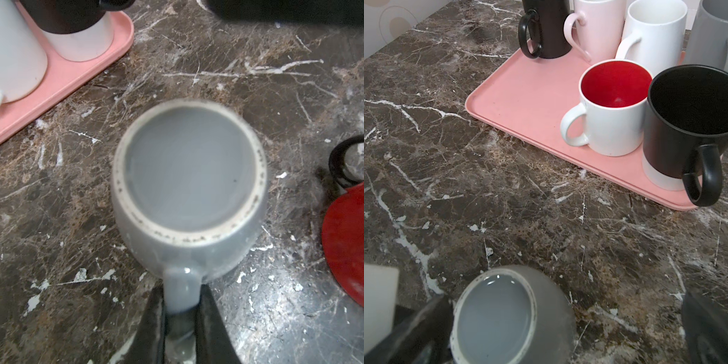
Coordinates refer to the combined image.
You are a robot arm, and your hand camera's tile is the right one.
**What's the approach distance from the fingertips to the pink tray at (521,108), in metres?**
approx. 0.324 m

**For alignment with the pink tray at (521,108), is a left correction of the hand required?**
yes

